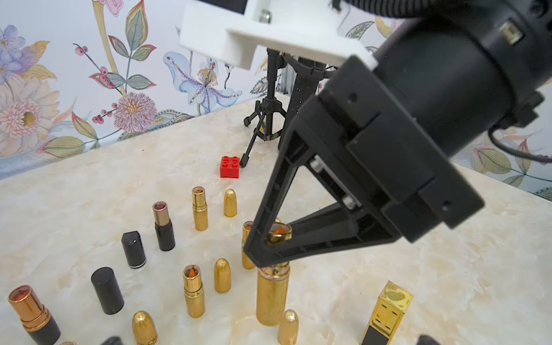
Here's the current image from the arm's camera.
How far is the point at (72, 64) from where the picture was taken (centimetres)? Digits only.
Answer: 50.9
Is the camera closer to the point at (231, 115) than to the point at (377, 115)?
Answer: No
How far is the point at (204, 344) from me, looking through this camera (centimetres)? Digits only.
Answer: 28.1
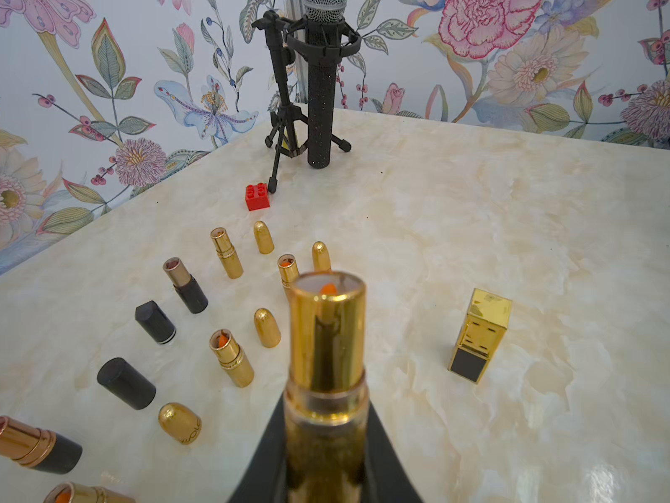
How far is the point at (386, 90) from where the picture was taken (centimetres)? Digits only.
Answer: 66.8
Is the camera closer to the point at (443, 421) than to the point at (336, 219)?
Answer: Yes
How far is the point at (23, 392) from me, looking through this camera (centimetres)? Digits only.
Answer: 25.3
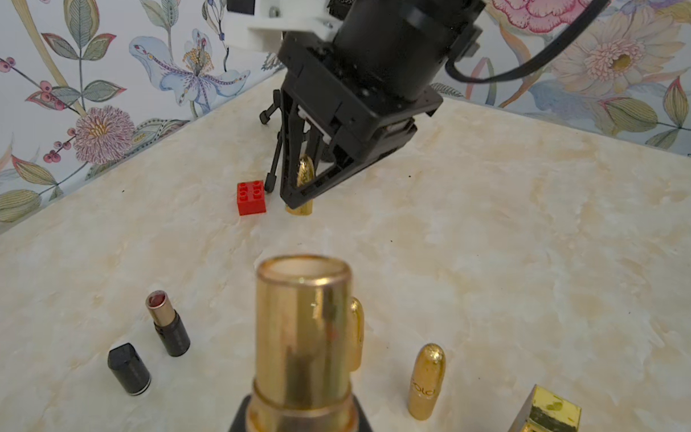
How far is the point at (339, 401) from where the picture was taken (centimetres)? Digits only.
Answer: 7.3
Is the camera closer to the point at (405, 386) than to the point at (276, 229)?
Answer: Yes
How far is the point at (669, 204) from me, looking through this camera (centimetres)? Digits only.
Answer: 46.2
